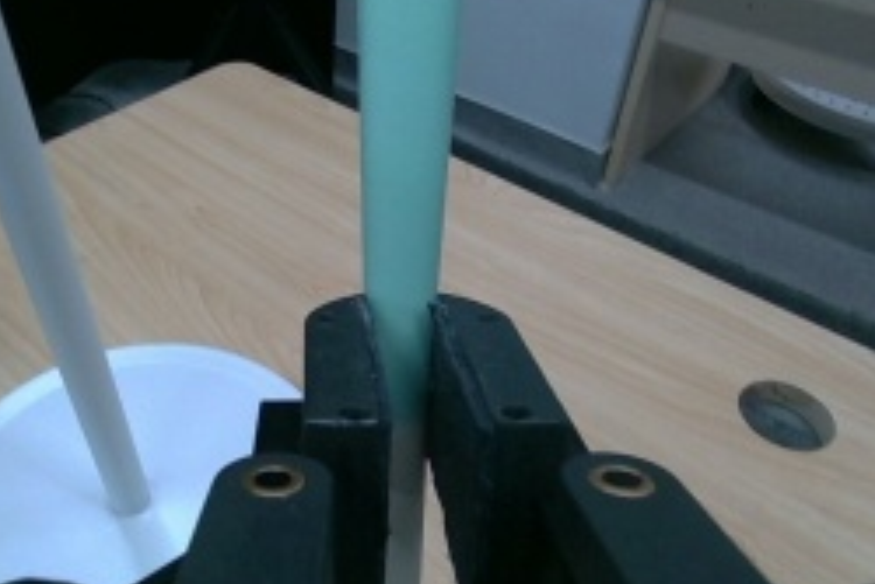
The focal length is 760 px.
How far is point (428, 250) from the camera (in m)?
0.096
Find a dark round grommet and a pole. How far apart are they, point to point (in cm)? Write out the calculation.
Dark round grommet: at (789, 414), depth ≈ 41.9 cm
Pole: at (15, 190), depth ≈ 22.9 cm
Difference in the image plane ≈ 36.0 cm
Depth difference = 41.9 - 22.9 = 19.0 cm
Total distance = sqrt(difference in the image plane^2 + depth difference^2) = sqrt(36.0^2 + 19.0^2) = 40.7 cm
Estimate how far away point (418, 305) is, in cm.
10.0
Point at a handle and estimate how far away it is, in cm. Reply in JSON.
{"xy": [407, 117], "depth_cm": 8.7}
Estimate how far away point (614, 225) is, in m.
1.524
